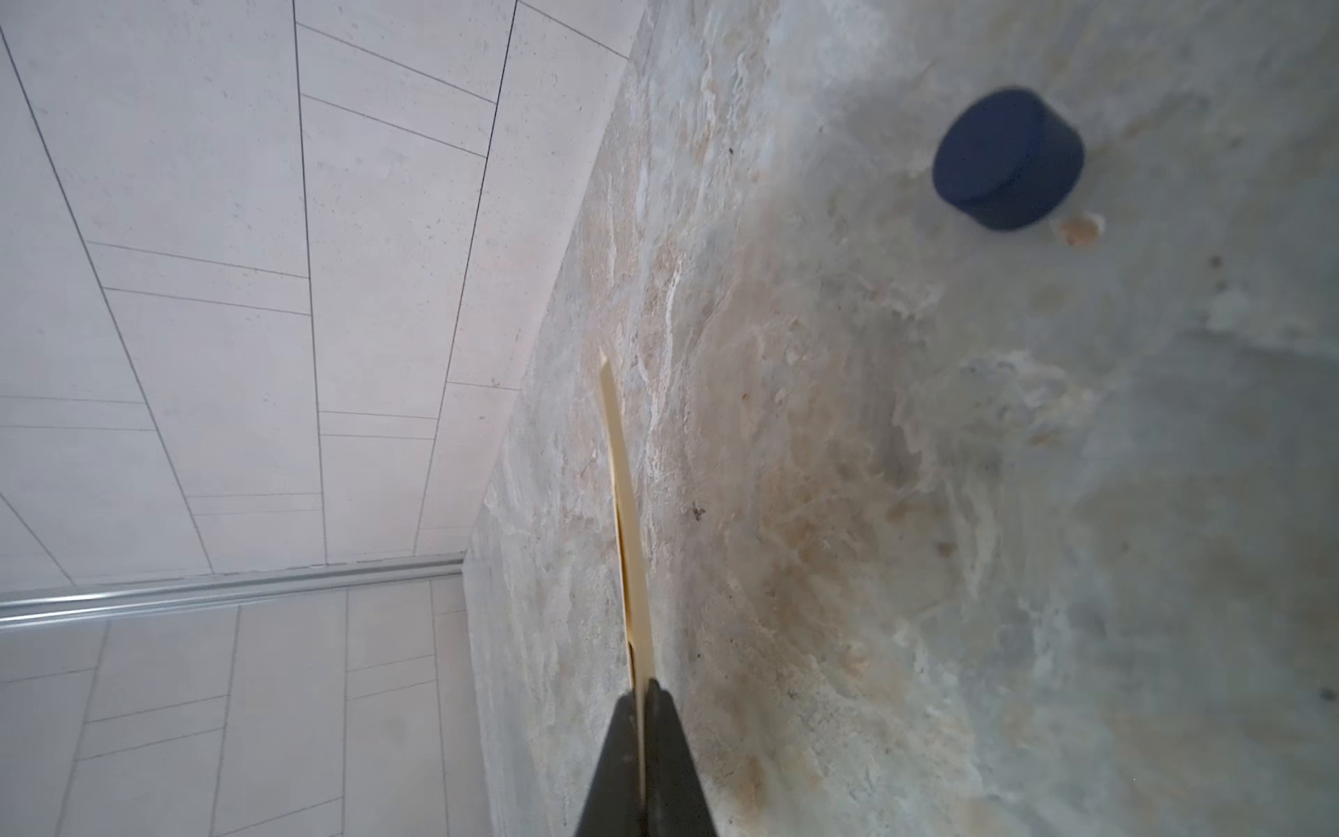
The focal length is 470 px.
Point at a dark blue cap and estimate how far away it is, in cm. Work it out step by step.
Pixel: (1011, 152)
Edges: (958, 117), (1054, 207)
Size in pixels = √((1054 − 958)² + (207 − 117)²) = 132 px
Actual size ≈ 3.3 cm
Distance from the camera = focal length × actual size ÷ size in pixels = 470 × 3.3 ÷ 132 = 11.8 cm
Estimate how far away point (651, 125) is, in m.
0.297
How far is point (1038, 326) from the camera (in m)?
0.127
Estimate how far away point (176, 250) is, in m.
0.360
